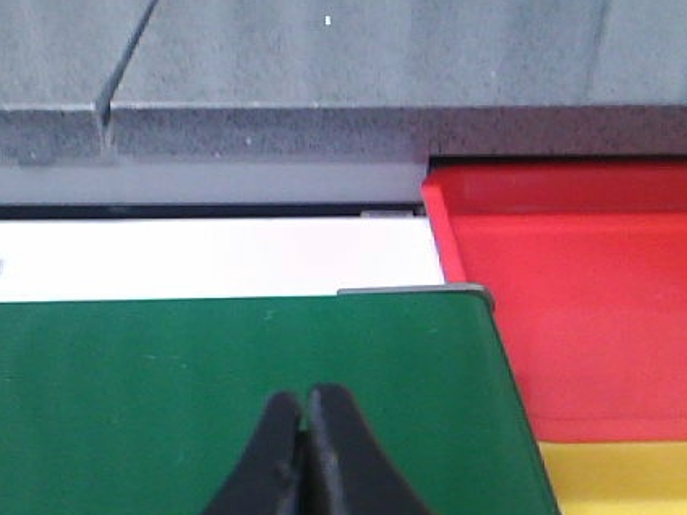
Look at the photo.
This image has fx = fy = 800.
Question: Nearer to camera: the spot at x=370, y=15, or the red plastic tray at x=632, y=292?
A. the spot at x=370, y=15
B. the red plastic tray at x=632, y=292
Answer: B

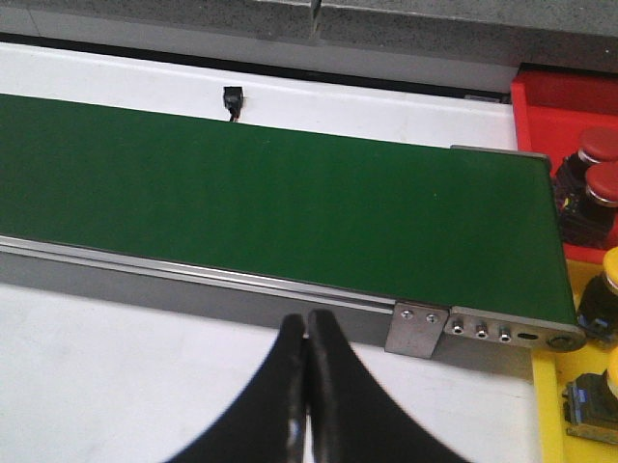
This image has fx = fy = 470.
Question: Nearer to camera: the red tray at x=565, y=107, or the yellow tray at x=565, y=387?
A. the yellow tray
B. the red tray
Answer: A

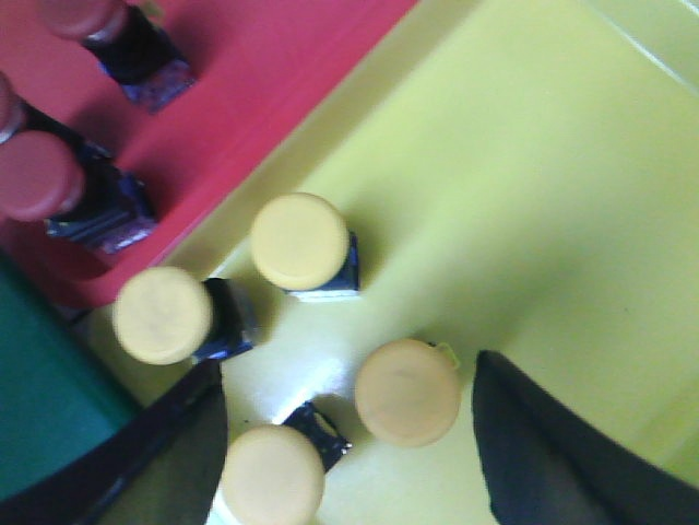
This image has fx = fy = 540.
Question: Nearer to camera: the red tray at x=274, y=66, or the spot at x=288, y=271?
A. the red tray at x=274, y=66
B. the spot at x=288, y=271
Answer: B

